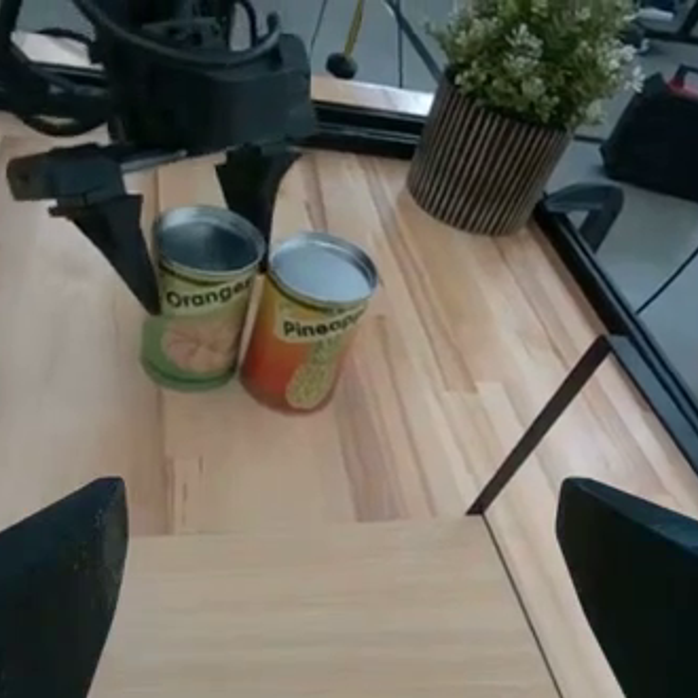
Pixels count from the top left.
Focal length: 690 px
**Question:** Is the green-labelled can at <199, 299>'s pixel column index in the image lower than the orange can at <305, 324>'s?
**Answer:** yes

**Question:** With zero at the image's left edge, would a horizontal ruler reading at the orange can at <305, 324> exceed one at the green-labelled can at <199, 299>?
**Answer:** yes

